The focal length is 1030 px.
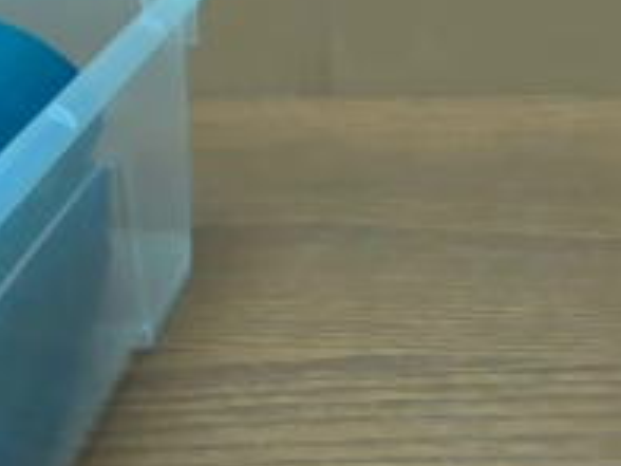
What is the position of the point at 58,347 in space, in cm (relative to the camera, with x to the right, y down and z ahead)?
(-8.0, 3.6, 34.0)

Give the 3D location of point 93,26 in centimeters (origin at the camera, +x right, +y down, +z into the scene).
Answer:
(-9.4, -9.1, 45.2)

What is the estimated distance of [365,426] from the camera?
0.384 meters

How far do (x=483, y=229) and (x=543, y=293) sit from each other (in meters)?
0.058

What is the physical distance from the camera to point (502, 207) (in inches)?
20.11

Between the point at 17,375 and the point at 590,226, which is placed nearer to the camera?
the point at 17,375

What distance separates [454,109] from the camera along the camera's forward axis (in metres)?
0.616

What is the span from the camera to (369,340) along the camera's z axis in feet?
1.406

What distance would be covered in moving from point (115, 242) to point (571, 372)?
180 mm

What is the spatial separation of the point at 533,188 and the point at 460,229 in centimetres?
5.5

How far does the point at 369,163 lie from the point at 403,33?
0.104 m

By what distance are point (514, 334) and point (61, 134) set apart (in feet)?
0.681

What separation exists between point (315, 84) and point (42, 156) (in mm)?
368

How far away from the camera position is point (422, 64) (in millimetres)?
628

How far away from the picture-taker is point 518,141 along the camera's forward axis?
57.2 cm

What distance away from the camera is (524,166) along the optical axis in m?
0.545

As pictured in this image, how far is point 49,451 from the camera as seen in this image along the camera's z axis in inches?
13.68

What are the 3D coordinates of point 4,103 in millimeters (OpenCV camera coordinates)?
(-103, -45, 354)

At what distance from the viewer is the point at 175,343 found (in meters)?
0.438

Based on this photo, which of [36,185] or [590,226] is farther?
[590,226]
